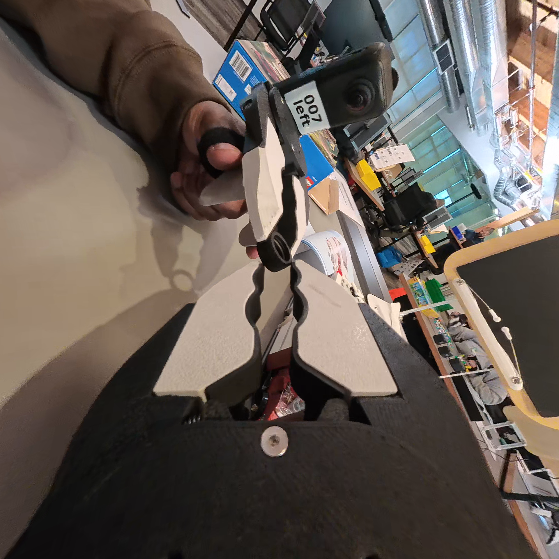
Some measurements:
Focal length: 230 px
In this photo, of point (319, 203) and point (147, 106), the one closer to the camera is point (147, 106).
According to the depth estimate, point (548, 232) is 0.457 m from the camera.
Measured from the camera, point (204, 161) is 0.164 m away.
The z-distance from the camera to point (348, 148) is 2.102 m.
